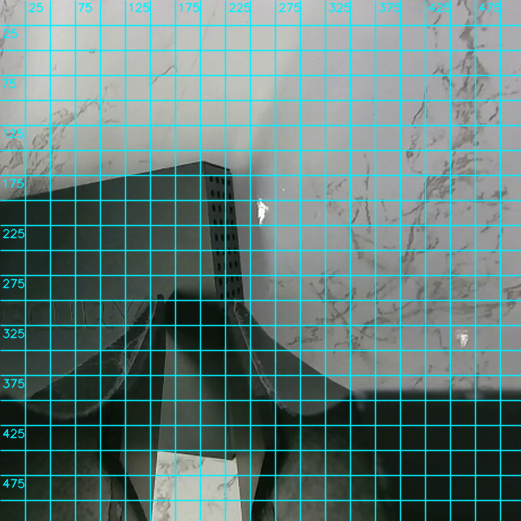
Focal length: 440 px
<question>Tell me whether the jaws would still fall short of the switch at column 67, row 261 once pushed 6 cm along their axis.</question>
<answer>No.</answer>
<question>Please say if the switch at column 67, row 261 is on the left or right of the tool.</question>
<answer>left</answer>
